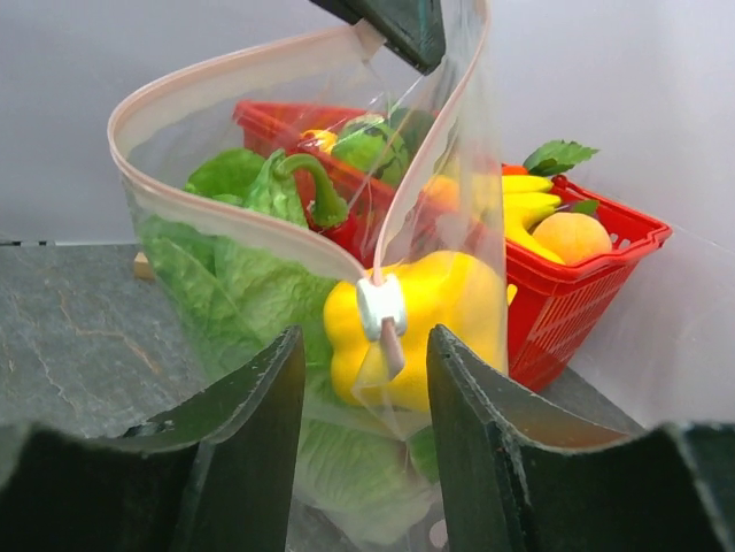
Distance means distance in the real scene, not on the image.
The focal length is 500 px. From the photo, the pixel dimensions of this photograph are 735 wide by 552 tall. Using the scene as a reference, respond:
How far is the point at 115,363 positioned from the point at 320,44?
41.8 cm

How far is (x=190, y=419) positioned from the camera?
0.260 ft

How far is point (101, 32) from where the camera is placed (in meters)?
0.645

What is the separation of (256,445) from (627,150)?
719 millimetres

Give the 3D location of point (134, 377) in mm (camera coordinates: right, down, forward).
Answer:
(-231, 101, 492)

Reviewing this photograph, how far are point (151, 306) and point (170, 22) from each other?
391 millimetres

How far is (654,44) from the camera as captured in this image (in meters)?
0.630

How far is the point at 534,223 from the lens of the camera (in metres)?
0.554

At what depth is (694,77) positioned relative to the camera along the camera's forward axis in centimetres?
59.3

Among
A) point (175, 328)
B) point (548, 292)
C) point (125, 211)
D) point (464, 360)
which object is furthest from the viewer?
point (125, 211)

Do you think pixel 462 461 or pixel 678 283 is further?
pixel 678 283

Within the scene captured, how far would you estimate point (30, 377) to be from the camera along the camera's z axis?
1.510ft

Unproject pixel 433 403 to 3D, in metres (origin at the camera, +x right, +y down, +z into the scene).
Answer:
(0.016, 0.031, 0.120)

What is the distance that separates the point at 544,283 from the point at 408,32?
214 mm

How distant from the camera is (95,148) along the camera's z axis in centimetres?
71.0

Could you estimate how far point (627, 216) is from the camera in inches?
23.18

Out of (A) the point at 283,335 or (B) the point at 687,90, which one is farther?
(B) the point at 687,90

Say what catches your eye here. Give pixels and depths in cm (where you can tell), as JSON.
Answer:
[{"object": "white slider", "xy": [383, 307], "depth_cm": 12.7}, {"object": "zipper", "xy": [230, 219]}]
